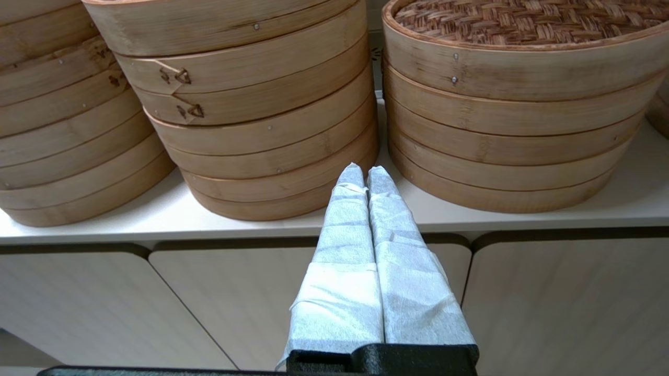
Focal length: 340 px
### Is point (58,112) nearer than 30 centimeters to the camera or not?
no

### Report the depth difference of point (199,201) with respect to point (44,35). I need it in centimetres.
10.5 centimeters

### I need to know which of point (483,329) and point (573,217) is farther from the camera.
point (483,329)

### Could you tell me how far apart point (199,201) and point (44,35) really are, in centimetres?
23.2 centimeters

### Estimate the real-world distance between point (202,72) and point (573,217). I need it in centimetres.
39.0 centimeters

### What's the depth of point (202,72) in this frame, in centimetres?
28.5 centimeters

